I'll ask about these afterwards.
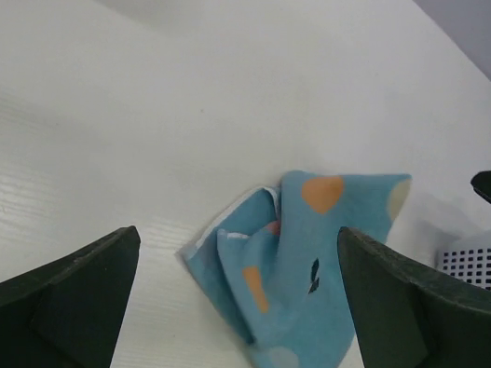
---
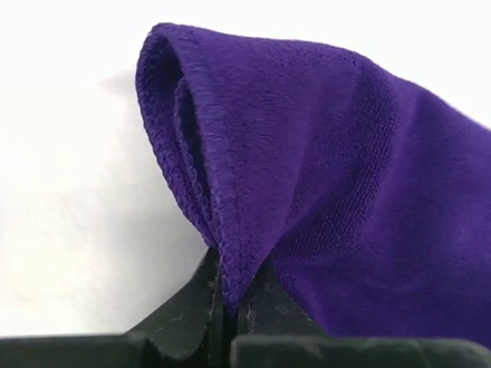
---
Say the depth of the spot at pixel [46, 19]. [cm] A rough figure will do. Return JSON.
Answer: {"estimate_cm": 17}
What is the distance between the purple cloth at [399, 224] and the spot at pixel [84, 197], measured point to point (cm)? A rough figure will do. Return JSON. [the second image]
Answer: {"estimate_cm": 12}
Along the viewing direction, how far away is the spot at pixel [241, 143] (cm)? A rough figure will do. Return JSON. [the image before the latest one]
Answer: {"estimate_cm": 38}
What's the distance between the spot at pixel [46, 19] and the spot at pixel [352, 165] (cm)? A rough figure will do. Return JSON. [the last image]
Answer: {"estimate_cm": 12}
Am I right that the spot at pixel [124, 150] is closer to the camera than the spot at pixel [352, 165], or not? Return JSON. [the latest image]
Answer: {"estimate": false}
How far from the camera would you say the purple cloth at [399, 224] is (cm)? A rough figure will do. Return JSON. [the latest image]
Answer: {"estimate_cm": 15}
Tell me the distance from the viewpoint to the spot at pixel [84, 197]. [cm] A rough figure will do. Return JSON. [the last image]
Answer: {"estimate_cm": 18}
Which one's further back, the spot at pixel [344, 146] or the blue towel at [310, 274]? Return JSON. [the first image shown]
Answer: {"estimate": "spot at pixel [344, 146]"}
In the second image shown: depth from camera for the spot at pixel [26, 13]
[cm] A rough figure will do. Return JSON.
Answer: {"estimate_cm": 16}
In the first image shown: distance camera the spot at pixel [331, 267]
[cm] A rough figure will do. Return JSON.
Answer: {"estimate_cm": 40}
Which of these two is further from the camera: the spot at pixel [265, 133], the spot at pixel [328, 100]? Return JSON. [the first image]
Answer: {"estimate": "spot at pixel [328, 100]"}
